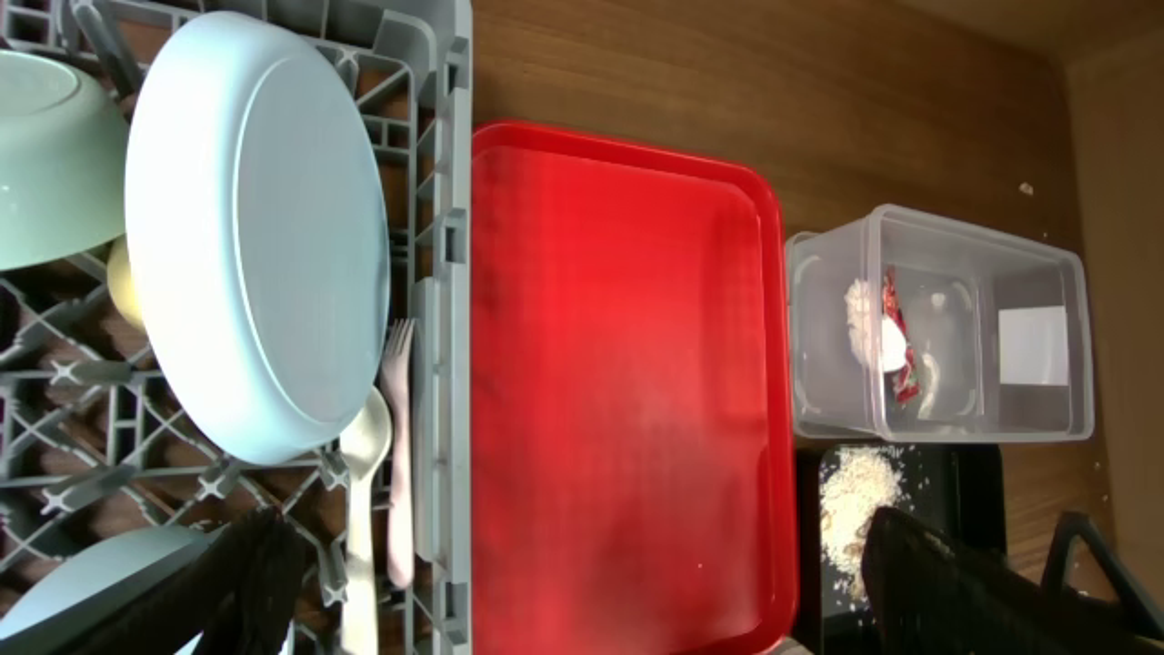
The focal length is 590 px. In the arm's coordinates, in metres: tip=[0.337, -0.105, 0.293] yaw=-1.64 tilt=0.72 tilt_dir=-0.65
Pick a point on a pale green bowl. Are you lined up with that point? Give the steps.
Pale green bowl: at (62, 124)
Going straight down, the gripper lands at: (375, 440)
Error right in the picture ≈ -0.129 m
Error up in the picture ≈ 0.124 m
Picture right, in the arm's axes = (cos(yaw), sin(yaw)) = (cos(-1.64), sin(-1.64)) = (-0.069, -0.998)
Picture up, in the arm's axes = (-sin(yaw), cos(yaw)) = (0.998, -0.069)
Move = error right × picture right + error up × picture up = -0.129 × (-0.069, -0.998) + 0.124 × (0.998, -0.069) = (0.133, 0.120) m
Target = tip + move = (0.337, -0.105) + (0.133, 0.120) = (0.470, 0.015) m
Distance to move = √(0.133² + 0.120²) = 0.179 m
Lined up (within 0.02 m)? 0.179 ≥ 0.02, so no
